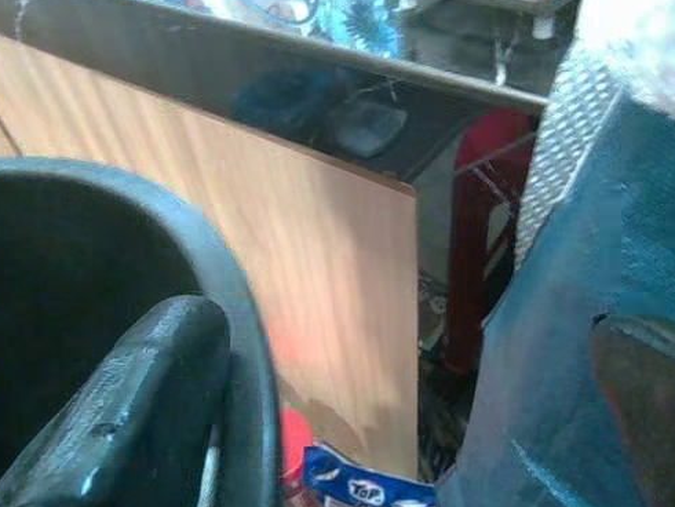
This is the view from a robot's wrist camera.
1. Estimate, in the real 3D scene, the distance from the surface at column 650, row 154 to the surface at column 517, row 408. Give it in cm. Roughly is fine.
My estimate is 18 cm.
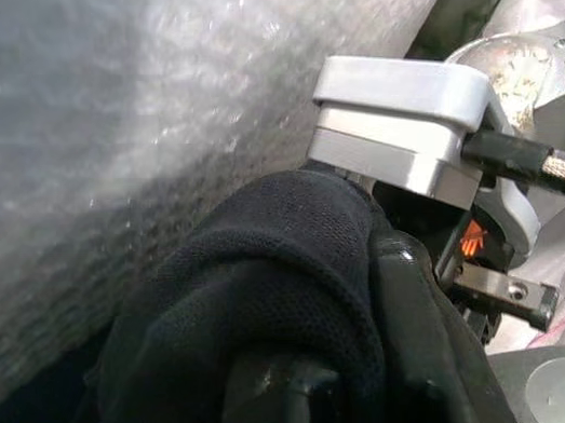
2. Estimate, in the real 3D scene, the distance from the surface at column 537, row 178 to the surface at column 514, row 227. Give it in cm. Roughly is fine.
My estimate is 8 cm.
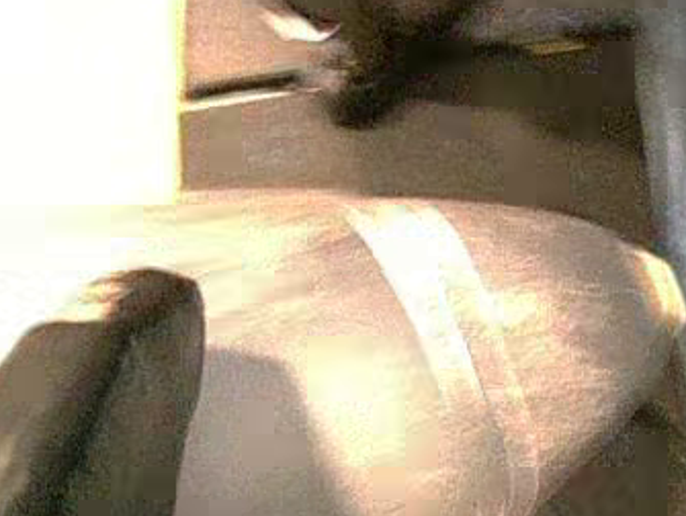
3. Estimate, in the real 3D scene, the distance from the surface at column 107, row 367 to the surface at column 392, row 424. Give it in cm. Roughly is fine.
My estimate is 7 cm.
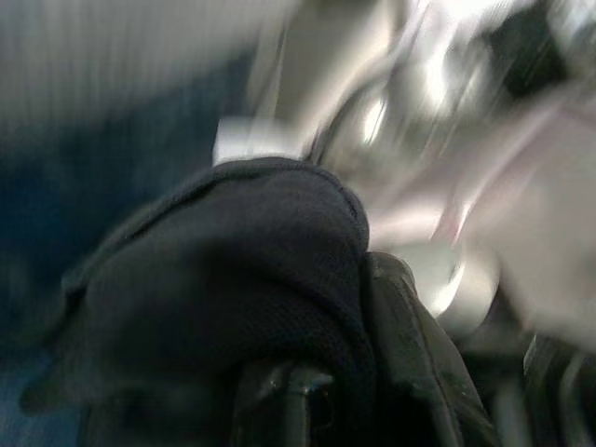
4. Estimate, in the real 3D scene, the distance from the surface at column 277, row 232 to the surface at column 473, row 329. Give it in cm. Roughly is fine.
My estimate is 29 cm.
